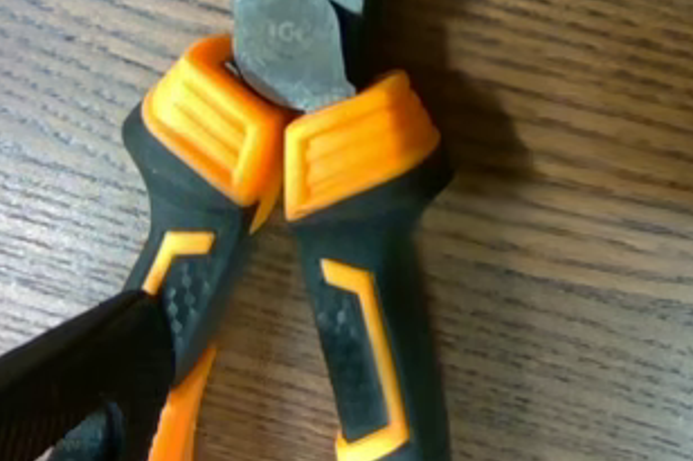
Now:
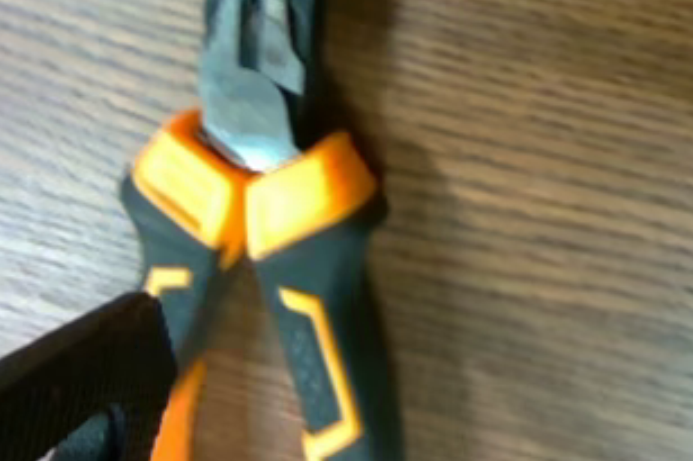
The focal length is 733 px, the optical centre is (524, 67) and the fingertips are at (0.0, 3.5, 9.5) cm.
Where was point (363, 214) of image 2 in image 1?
[423, 173]
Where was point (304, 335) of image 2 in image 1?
[347, 317]
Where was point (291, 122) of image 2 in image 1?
[344, 51]
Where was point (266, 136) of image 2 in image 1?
[313, 66]
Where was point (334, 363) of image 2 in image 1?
[382, 353]
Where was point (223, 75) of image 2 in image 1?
out of view
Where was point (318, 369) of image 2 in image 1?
[362, 359]
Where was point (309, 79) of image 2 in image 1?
out of view
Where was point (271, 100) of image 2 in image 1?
[321, 20]
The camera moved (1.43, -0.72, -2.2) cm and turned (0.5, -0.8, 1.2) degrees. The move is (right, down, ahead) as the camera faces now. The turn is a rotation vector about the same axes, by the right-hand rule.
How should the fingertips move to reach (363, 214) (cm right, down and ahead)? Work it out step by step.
In image 1: (423, 173)
Lens distortion: small
Corrected for the turn = (423, 173) rotated by (-0.5, 0.8, -1.2) degrees = (436, 181)
Disparity in x = 436 - 363 = 73 px
Pixels from centre = 436 - 524 = -88 px
Depth = (focal length · move right - pixels from centre · move ahead) / disparity = (733 · 1.43 - (-88) · (-2.2)) / 73 = (1048.19 - 193.6) / 73 = 854.59 / 73 = 11.7 cm
Right of the camera = (x - centre x) · depth / focal length = (363 - 524) · 11.7 / 733 = -2.6 cm
Down from the camera = (y - centre y) · depth / focal length = (214 - 67) · 11.7 / 733 = 2.3 cm
Offset = (right, down, depth) - fingertips = (-2.6, 2.3, 11.7) - (0.0, 3.5, 9.5) = (-2.6, -1.2, 2.2) cm
Would the fingertips close on that exact spot? no
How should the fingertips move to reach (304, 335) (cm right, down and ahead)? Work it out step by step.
In image 1: (347, 317)
Lens distortion: small
Corrected for the turn = (347, 317) rotated by (-0.5, 0.8, -1.2) degrees = (363, 327)
Disparity in x = 363 - 304 = 59 px
Pixels from centre = 363 - 524 = -161 px
Depth = (focal length · move right - pixels from centre · move ahead) / disparity = (733 · 1.43 - (-161) · (-2.2)) / 59 = (1048.19 - 354.2) / 59 = 693.99 / 59 = 11.8 cm
Right of the camera = (x - centre x) · depth / focal length = (304 - 524) · 11.8 / 733 = -3.5 cm
Down from the camera = (y - centre y) · depth / focal length = (335 - 67) · 11.8 / 733 = 4.3 cm
Offset = (right, down, depth) - fingertips = (-3.5, 4.3, 11.8) - (0.0, 3.5, 9.5) = (-3.5, 0.8, 2.3) cm
Would the fingertips close on that exact spot? no
